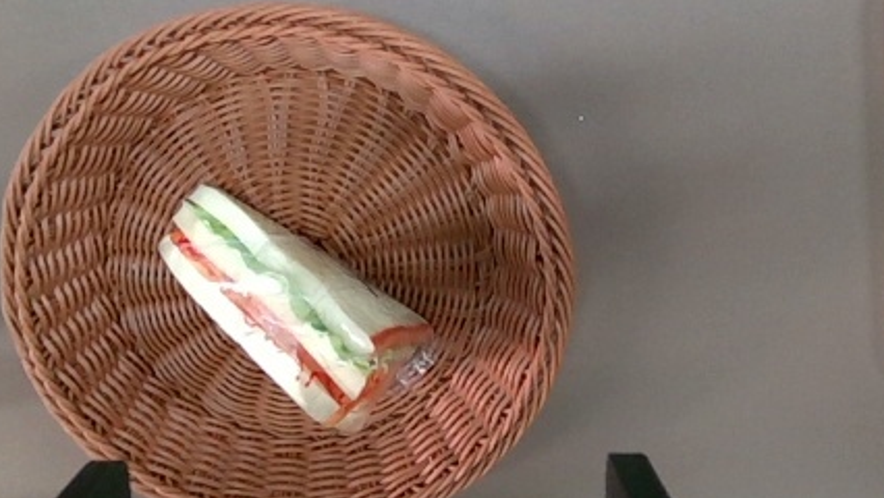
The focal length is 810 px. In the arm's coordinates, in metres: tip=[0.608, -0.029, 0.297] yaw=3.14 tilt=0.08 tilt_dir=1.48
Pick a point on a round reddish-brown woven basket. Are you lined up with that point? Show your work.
Round reddish-brown woven basket: pixel (326, 119)
Spot straight below the gripper: (401, 140)
Error right in the image ≈ -0.040 m
Error up in the image ≈ 0.013 m
Image right, in the arm's axes = (cos(yaw), sin(yaw)) = (cos(3.14), sin(3.14)) = (-1.000, 0.002)
Image up, in the arm's axes = (-sin(yaw), cos(yaw)) = (-0.002, -1.000)
Move = error right * image right + error up * image up = -0.040 * (-1.000, 0.002) + 0.013 * (-0.002, -1.000) = (0.040, -0.013) m
New position = tip + move = (0.608, -0.029) + (0.040, -0.013) = (0.648, -0.042) m
Distance to move = sqrt(0.040^2 + (-0.013)^2) = 0.042 m
Lined up (within 0.02 m)? 0.042 >= 0.02, so no
